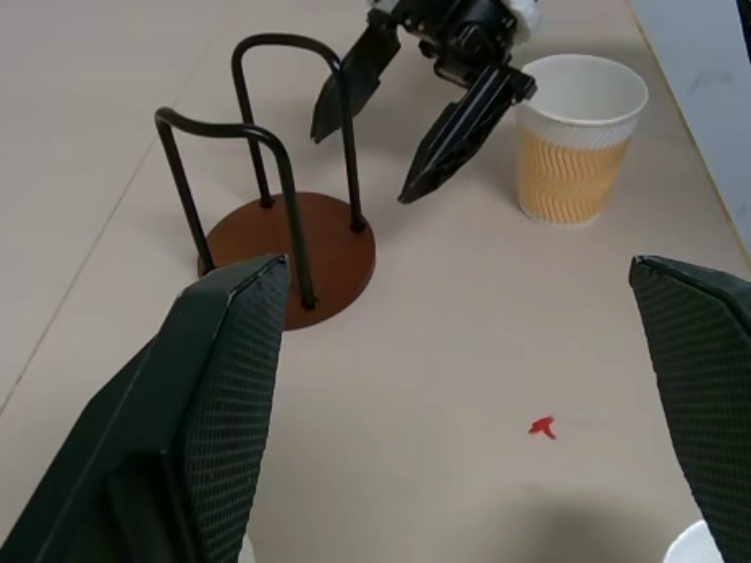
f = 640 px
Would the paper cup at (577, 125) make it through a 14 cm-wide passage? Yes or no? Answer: yes
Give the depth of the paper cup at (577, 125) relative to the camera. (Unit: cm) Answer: That's 32.4 cm.
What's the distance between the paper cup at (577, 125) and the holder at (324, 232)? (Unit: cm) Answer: 16.0 cm or so.
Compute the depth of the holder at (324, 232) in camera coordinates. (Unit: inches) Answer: The camera is 15.3 in from the holder at (324, 232).
